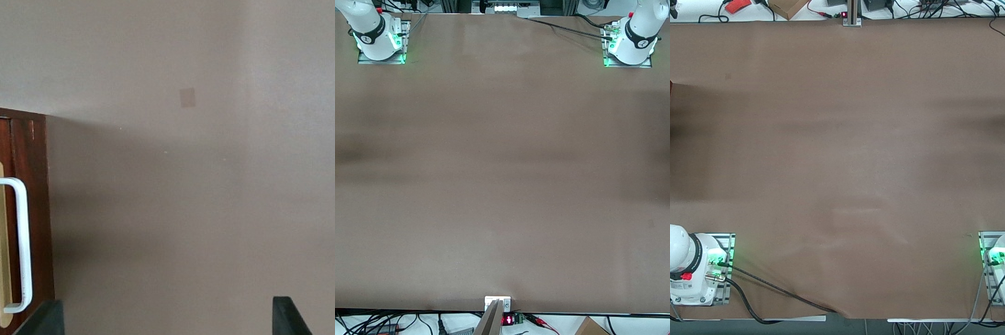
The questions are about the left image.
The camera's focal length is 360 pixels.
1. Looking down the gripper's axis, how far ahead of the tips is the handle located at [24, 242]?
26.3cm
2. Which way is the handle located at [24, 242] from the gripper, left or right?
Left
